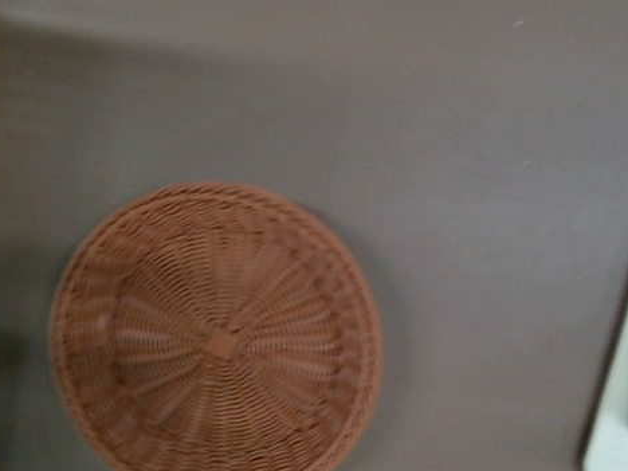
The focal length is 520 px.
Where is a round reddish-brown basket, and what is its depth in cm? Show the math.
Location: (218, 353)
Endpoints: (99, 226), (337, 464)
Apparent span = sqrt((337 - 99)**2 + (464 - 226)**2) = 337 px
Actual span ~ 29.3 cm
Depth = focal length * actual span / apparent span = 520 * 29.3 / 337 = 45.2 cm
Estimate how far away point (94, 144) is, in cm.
48.5
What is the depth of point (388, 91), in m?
0.469
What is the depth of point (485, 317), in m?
0.495
